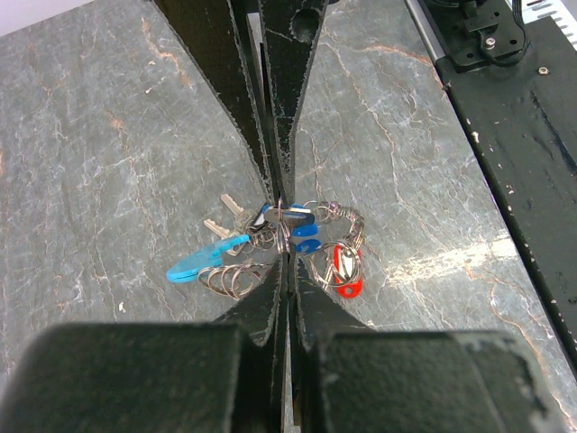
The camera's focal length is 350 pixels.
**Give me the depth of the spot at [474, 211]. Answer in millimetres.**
291

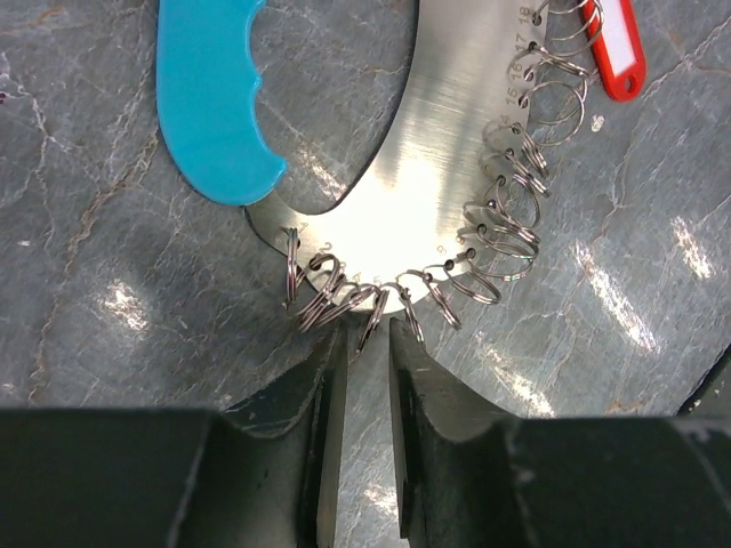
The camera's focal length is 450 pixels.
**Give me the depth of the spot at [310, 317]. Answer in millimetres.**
146

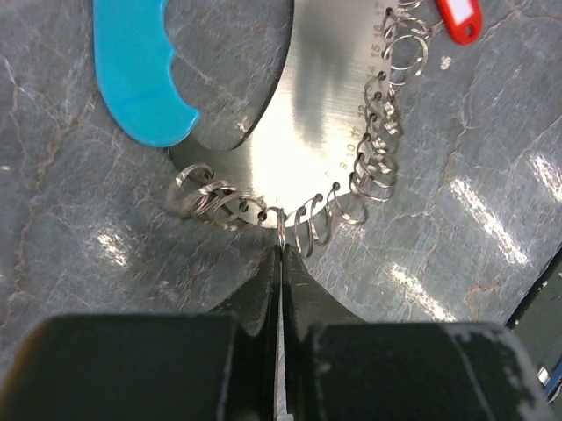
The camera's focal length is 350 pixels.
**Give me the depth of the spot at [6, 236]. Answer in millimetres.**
123

